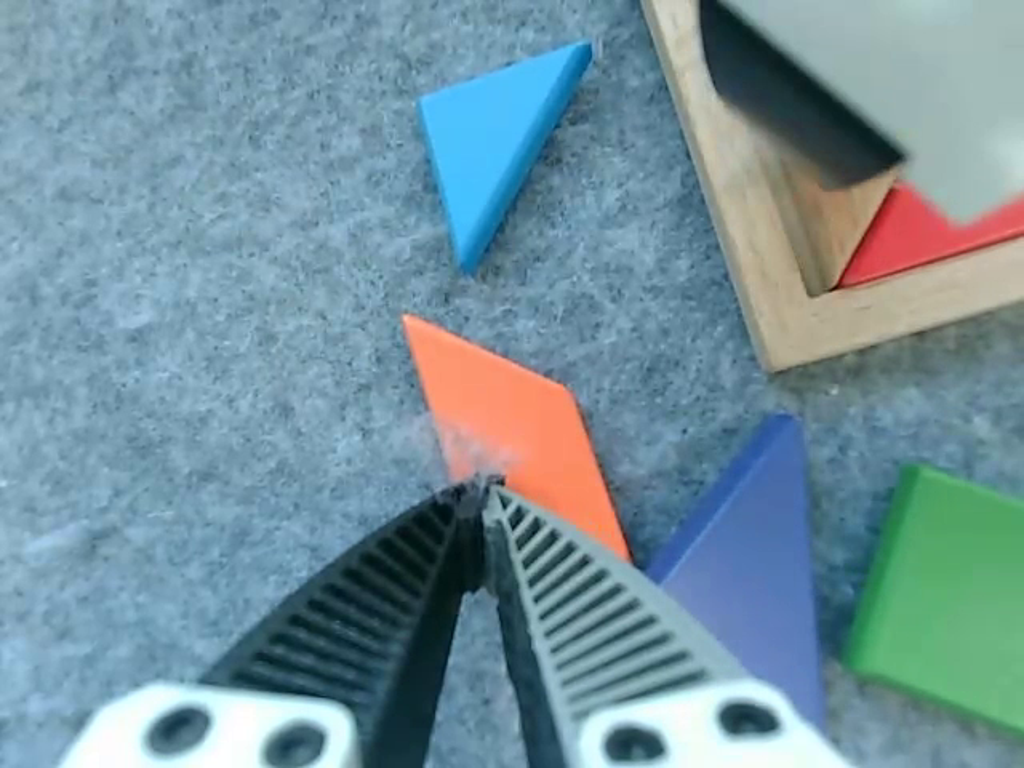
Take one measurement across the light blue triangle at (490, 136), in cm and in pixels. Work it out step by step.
True size ≈ 2.5 cm
Endpoints: (420, 97), (535, 161)
Apparent size = sqrt((535 - 420)^2 + (161 - 97)^2) = 132 px
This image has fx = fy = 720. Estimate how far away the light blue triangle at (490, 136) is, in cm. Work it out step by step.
Depth = focal length * true size / apparent size = 720 * 2.5 / 132 = 13.6 cm
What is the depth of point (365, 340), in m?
0.14
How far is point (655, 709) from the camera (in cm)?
7.4
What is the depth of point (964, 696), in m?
0.11
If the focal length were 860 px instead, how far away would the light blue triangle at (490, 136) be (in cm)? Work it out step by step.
Depth = focal length * true size / apparent size = 860 * 2.5 / 132 = 16.3 cm
